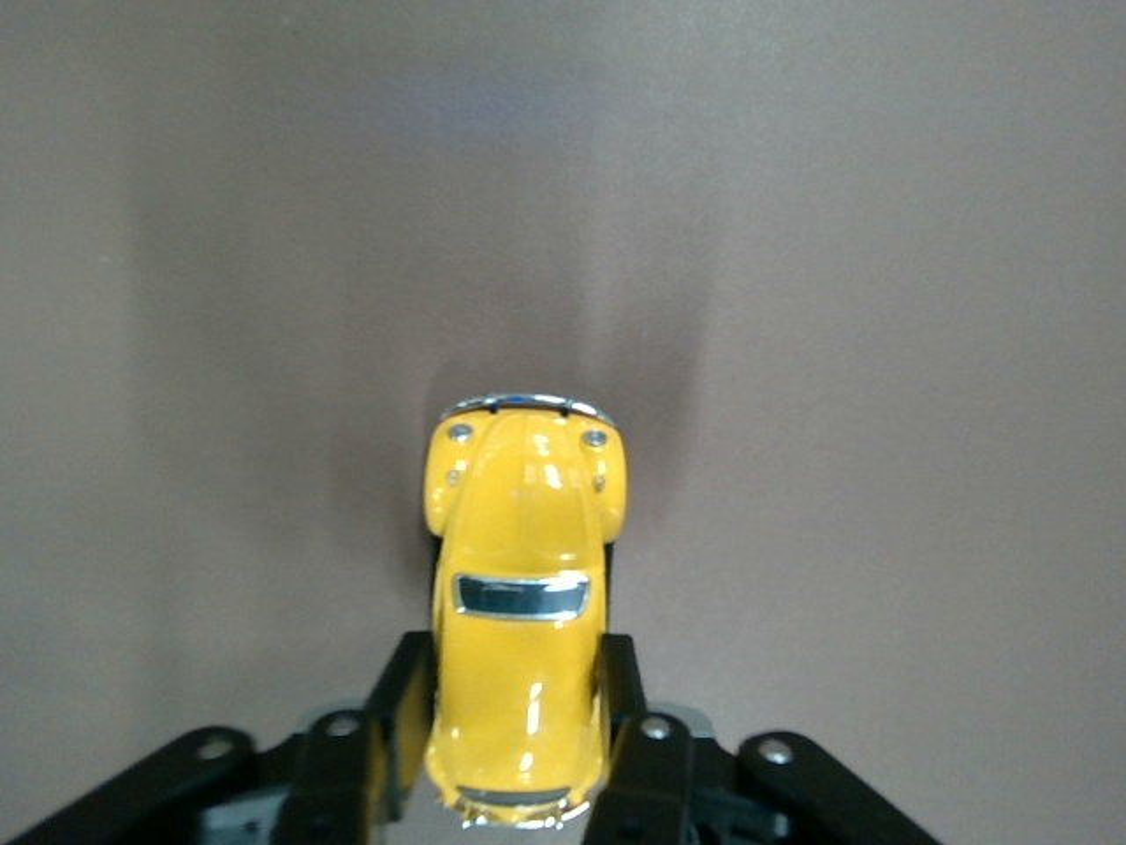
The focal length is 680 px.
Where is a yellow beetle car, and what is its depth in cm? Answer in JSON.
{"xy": [525, 467], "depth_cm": 15.0}
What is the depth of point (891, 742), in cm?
19.0
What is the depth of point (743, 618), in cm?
18.1
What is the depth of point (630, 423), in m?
0.171
